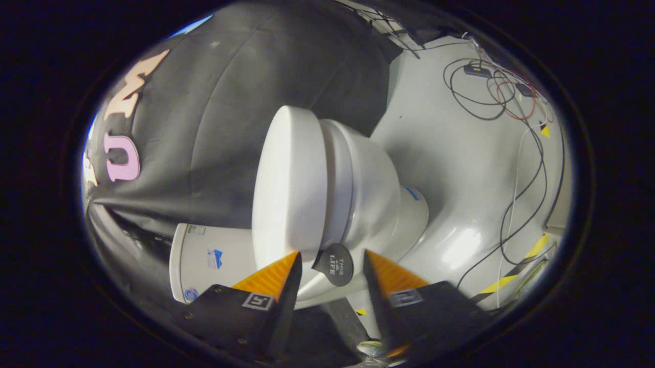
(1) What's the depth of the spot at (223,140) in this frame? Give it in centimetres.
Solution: About 51.8 centimetres from the camera.
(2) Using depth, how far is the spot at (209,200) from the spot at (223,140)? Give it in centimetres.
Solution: About 35.0 centimetres, straight-line.
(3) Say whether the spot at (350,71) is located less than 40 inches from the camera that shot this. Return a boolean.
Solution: True
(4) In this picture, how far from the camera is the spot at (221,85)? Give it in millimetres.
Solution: The camera is 367 millimetres from the spot at (221,85).
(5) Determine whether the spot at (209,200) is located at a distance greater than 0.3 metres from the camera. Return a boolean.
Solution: True
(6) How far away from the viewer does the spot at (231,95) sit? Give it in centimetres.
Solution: The depth is 41.3 centimetres.
